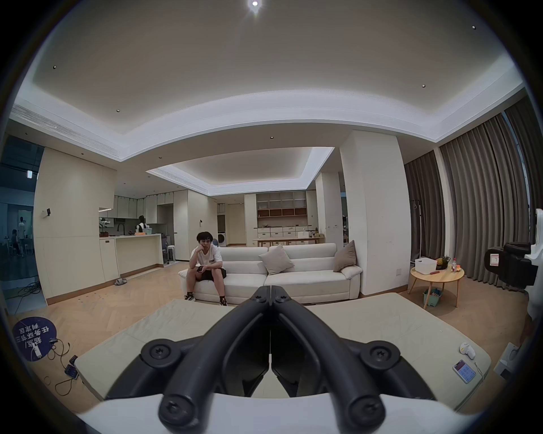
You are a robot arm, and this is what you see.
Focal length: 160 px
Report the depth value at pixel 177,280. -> 9.5 feet
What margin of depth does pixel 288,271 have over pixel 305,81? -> 3.3 feet
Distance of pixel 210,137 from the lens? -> 6.4 feet
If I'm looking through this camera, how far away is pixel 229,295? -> 6.7 feet
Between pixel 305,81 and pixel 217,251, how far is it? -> 8.4 feet
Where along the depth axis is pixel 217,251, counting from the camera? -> 7.4 feet
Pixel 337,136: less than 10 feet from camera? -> Yes
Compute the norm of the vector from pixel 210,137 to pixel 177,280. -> 9.5 feet
